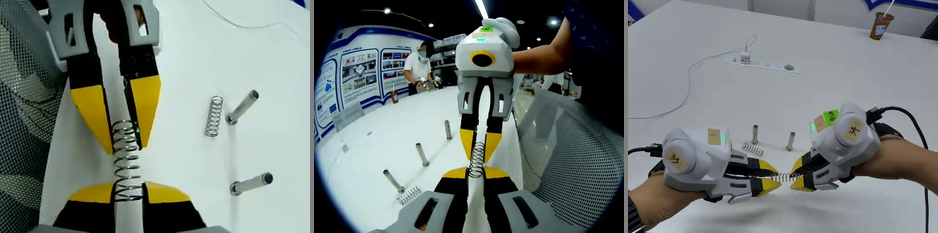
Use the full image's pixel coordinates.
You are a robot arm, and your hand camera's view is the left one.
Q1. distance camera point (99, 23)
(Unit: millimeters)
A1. About 286 millimeters from the camera.

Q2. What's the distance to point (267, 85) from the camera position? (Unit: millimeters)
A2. Approximately 271 millimeters.

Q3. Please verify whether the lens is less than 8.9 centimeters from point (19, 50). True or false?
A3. False.

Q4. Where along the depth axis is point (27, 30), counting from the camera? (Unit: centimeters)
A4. 16.8 centimeters.

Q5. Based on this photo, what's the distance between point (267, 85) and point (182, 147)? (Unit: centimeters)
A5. Best guess: 18.9 centimeters.

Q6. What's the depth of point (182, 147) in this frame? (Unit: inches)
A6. Roughly 8.0 inches from the viewpoint.

